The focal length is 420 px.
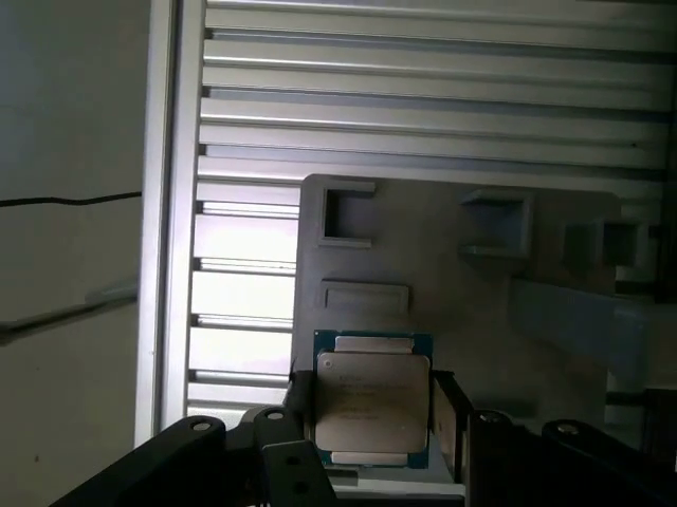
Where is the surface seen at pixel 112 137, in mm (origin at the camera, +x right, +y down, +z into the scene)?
(-621, -331, 1135)

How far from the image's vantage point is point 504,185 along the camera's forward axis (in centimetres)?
28.6

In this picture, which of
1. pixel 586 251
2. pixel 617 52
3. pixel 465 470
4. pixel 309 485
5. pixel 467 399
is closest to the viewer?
pixel 309 485

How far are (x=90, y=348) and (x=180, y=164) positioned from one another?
108.6cm

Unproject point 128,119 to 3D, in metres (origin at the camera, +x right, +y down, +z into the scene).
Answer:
(-0.576, -0.380, 1.133)

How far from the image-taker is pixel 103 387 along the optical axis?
1154 mm

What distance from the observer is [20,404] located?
116.0 cm

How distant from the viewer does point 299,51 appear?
0.932ft

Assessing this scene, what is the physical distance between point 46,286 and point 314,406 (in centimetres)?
127.7

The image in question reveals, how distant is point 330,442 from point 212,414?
6.59 inches

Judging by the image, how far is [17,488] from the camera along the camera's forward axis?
1.176 metres

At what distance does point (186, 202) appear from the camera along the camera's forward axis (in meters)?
0.288

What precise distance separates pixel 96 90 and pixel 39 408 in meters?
0.899

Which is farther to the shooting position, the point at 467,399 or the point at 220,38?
the point at 220,38

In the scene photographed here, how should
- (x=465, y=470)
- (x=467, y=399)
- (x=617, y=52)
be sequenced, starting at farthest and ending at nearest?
(x=617, y=52) > (x=467, y=399) > (x=465, y=470)

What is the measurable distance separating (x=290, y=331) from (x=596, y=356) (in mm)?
184

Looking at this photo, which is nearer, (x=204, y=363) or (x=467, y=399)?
(x=467, y=399)

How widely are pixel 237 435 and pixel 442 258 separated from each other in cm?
20.2

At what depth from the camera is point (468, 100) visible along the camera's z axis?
0.934 feet

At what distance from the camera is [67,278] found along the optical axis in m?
1.145

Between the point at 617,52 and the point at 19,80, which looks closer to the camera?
the point at 617,52

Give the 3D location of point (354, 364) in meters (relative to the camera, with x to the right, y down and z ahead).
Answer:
(0.006, 0.039, 0.155)

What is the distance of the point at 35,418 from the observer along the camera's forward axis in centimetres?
116.1
